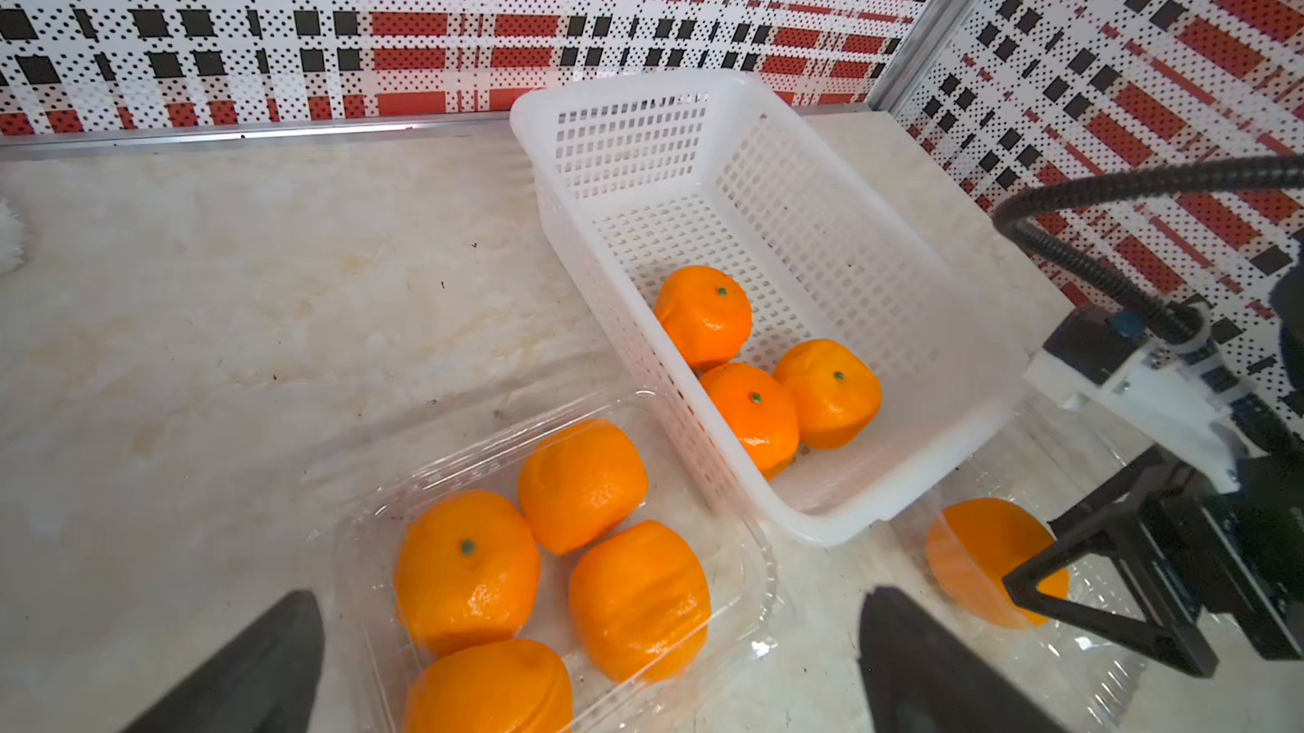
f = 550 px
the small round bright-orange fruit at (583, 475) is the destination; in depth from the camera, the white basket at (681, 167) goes closer
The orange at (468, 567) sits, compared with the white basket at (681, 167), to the left in the photo.
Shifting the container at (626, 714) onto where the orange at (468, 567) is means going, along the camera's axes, 7.8 cm to the left, 8.8 cm up and 3.2 cm back.
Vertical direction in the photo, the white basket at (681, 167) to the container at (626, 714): down.
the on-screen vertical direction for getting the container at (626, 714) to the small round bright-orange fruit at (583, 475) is up
